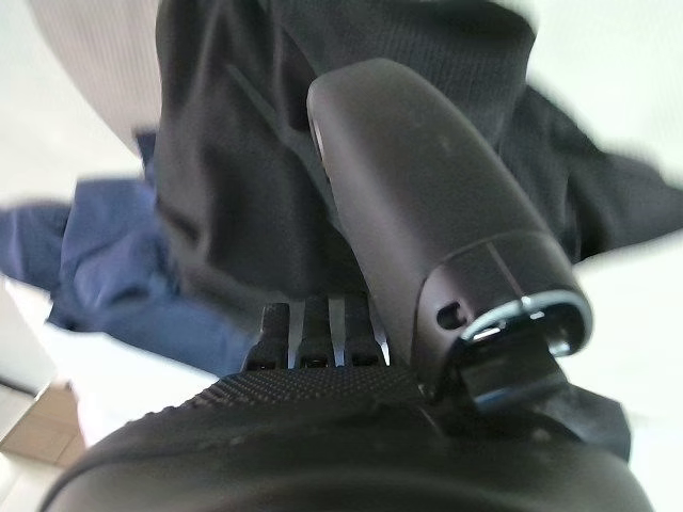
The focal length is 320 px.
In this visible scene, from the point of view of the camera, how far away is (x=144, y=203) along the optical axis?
9.52 inches

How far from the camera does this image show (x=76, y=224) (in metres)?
0.247

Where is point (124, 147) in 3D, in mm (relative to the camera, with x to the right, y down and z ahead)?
(-180, -88, 275)

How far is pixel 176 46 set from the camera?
0.544ft

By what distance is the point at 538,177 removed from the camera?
17.8cm

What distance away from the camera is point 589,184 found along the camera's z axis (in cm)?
18.6

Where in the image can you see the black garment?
[235, 161]

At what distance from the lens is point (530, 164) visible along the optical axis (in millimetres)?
175

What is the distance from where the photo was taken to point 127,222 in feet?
0.802

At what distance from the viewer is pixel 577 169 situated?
0.184m

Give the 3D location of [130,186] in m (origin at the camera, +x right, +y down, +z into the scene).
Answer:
(-0.155, -0.049, 0.244)
